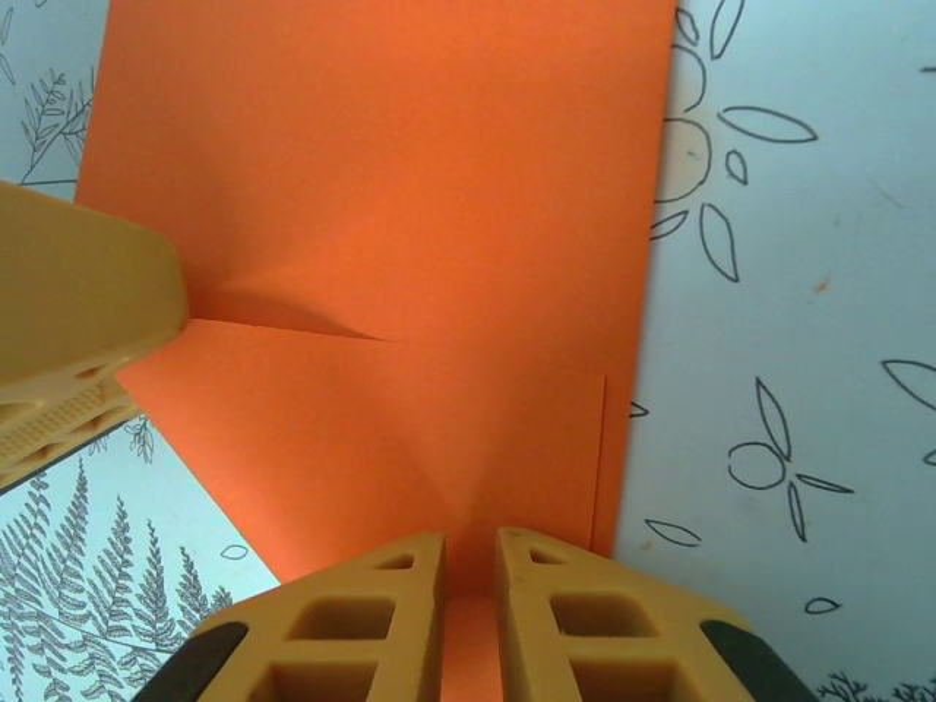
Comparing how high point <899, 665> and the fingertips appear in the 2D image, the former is lower.
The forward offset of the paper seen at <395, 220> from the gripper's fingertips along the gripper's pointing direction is 2 cm.
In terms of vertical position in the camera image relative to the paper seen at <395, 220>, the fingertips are further down.
